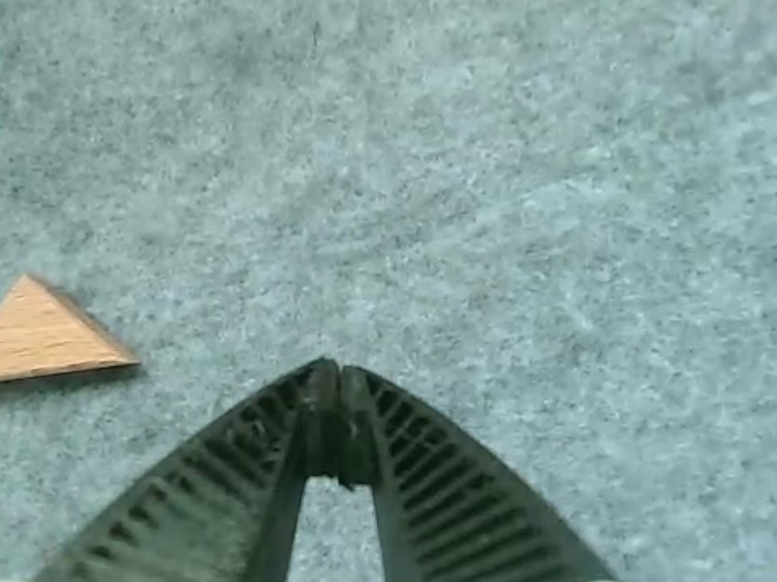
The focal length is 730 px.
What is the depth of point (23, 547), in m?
0.177
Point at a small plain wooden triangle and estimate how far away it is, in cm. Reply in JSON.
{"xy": [30, 335], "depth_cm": 17.5}
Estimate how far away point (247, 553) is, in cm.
8.3
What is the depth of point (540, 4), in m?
0.184
